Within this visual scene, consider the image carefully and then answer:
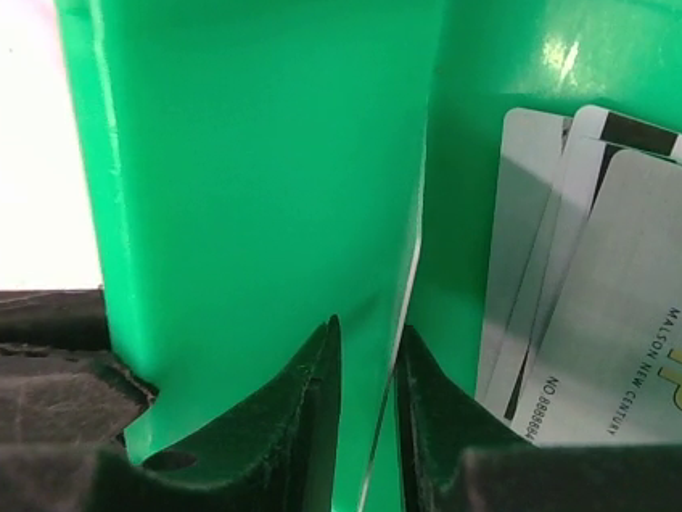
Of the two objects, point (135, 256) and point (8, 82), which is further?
point (8, 82)

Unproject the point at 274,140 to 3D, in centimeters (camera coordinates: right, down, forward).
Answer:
(-1.1, -1.9, 10.3)

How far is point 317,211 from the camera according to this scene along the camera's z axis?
120 mm

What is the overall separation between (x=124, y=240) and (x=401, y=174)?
0.065 metres

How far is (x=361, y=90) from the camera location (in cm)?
11.3

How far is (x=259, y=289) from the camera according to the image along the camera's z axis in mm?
117

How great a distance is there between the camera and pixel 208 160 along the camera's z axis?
0.308ft

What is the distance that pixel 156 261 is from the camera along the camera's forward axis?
0.315 ft

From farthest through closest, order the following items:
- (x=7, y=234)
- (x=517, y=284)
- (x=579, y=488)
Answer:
(x=7, y=234) > (x=517, y=284) > (x=579, y=488)

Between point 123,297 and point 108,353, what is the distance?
1.5cm

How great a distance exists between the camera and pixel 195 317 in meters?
0.108

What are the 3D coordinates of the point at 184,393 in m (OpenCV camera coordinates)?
(-0.027, 0.024, 0.113)

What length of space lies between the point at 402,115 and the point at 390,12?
0.024 meters

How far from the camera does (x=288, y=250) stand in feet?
0.392

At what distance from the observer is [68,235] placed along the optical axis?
0.934 feet

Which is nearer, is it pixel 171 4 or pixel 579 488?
pixel 579 488

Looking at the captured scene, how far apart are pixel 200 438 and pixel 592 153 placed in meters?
0.084

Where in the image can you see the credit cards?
(677, 297)
